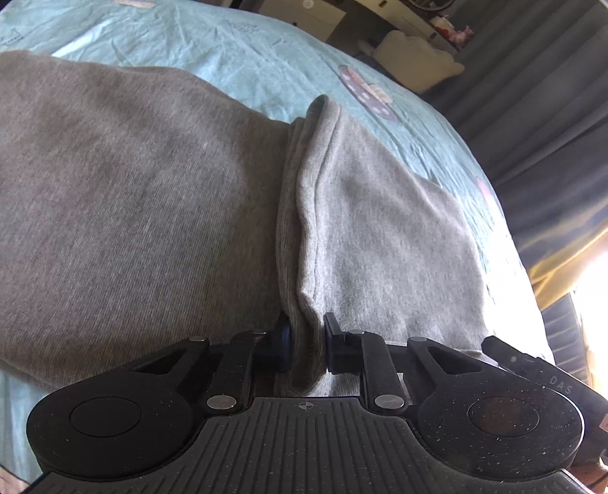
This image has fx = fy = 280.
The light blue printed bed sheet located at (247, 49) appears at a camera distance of 29.7 cm.
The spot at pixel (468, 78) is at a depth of 122.3 cm.
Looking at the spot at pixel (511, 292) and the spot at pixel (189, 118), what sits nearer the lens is the spot at pixel (189, 118).
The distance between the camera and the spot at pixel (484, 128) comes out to 117.5 cm.
